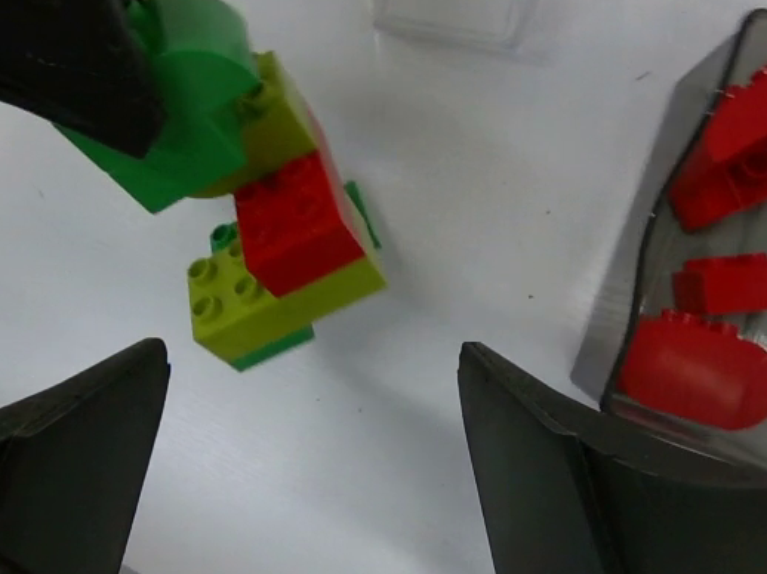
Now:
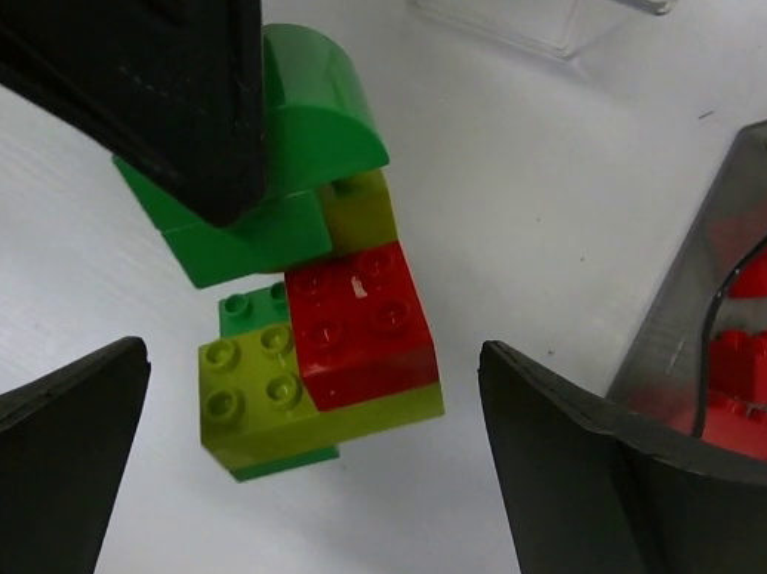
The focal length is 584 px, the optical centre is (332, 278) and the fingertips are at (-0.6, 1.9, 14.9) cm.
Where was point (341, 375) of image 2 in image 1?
[278, 261]
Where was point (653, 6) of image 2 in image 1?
out of view
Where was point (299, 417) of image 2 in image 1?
[262, 305]
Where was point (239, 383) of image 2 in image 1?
[216, 289]
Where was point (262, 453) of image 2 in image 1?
[248, 344]
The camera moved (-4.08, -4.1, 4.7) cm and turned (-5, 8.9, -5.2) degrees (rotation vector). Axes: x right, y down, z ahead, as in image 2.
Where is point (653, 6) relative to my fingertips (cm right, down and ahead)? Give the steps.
In image 1: out of view, so can't triangulate
Depth by eye ~ 17.2 cm
Right of the camera ~ 9.6 cm
Down from the camera ~ -8.1 cm
From the fingertips = (right, down, depth) - fingertips = (9.6, -8.1, 17.2) - (-0.6, 1.9, 14.9) = (10.2, -10.0, 2.3) cm
If I closed now, would that point be between the fingertips? no
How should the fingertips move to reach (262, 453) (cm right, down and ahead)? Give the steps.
In image 1: (248, 344)
Lens distortion: small
Without the rotation = (248, 344) rotated by (5, -8.9, 5.2) degrees = (150, 282)
Disparity in y = 282 - 453 = -171 px
Pixels from centre = 282 - 278 = 4 px
Depth = (focal length * move down - pixels from centre * move ahead) / disparity = (584 * (-4.1) - 4 * 4.7) / (-171) = (-2394.4 - 18.8) / (-171) = -2413.2 / (-171) = 14.1 cm
Right of the camera = (x - centre x) * depth / focal length = (262 - 332) * 14.1 / 584 = -1.7 cm
Down from the camera = (y - centre y) * depth / focal length = (453 - 278) * 14.1 / 584 = 4.2 cm
From the fingertips = (right, down, depth) - fingertips = (-1.7, 4.2, 14.1) - (-0.6, 1.9, 14.9) = (-1.1, 2.3, -0.8) cm
If I closed now, would that point be between the fingertips? yes
